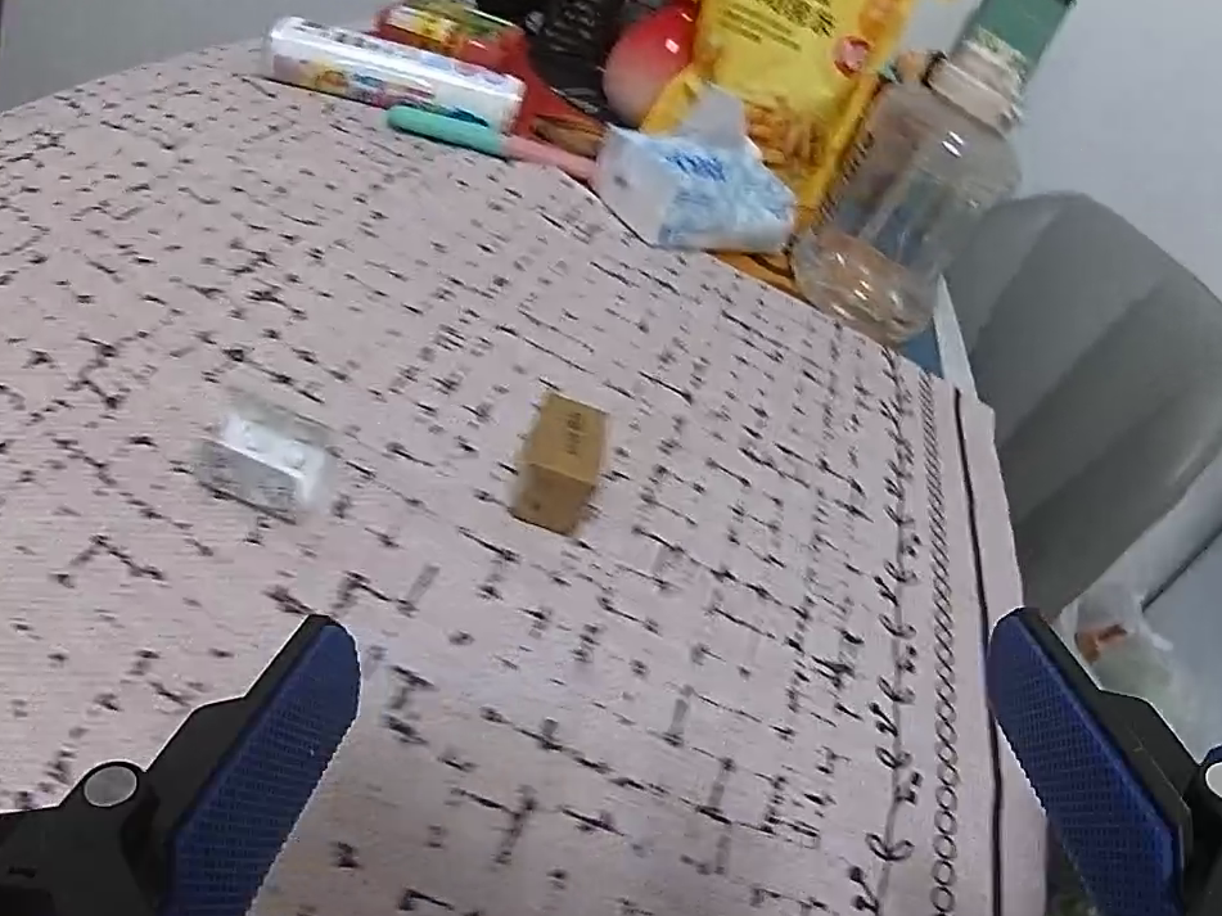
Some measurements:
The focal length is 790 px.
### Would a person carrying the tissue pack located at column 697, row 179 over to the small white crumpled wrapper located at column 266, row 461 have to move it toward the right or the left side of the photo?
left

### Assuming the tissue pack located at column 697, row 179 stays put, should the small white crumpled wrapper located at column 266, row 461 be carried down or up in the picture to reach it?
up

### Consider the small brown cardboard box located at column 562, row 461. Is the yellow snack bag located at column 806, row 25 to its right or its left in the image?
right

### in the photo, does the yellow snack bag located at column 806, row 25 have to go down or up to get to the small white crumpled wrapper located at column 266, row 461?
down

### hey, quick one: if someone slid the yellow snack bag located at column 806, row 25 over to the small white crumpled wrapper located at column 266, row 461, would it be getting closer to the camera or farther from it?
closer

